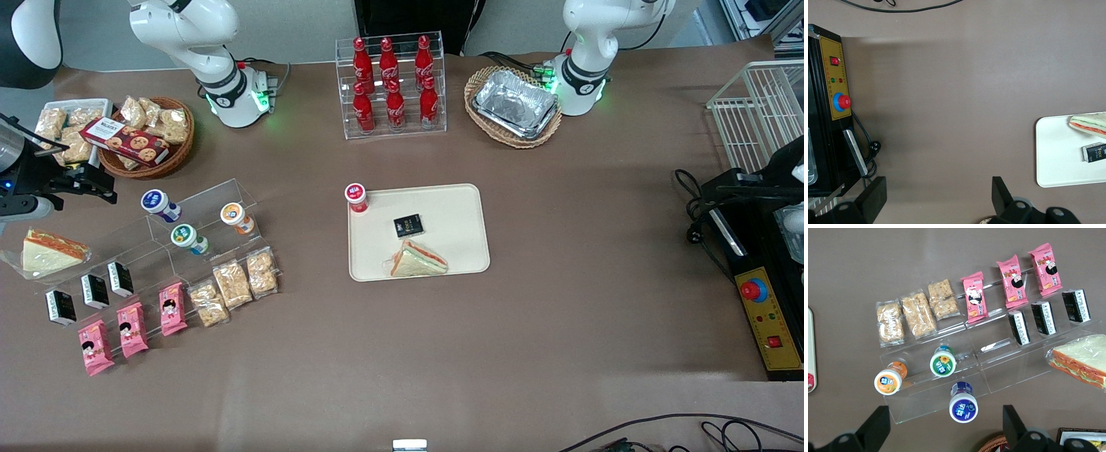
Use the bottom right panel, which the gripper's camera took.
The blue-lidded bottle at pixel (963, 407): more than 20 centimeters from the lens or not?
yes

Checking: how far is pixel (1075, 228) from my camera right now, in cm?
That's 53.2 centimeters.

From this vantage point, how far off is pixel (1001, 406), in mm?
Roughly 614 millimeters.

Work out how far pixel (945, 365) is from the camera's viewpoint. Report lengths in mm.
Maybe 414 millimeters.

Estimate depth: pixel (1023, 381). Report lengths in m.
Roughly 0.603 meters.

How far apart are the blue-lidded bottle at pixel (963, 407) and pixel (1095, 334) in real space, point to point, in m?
0.314 meters or so.

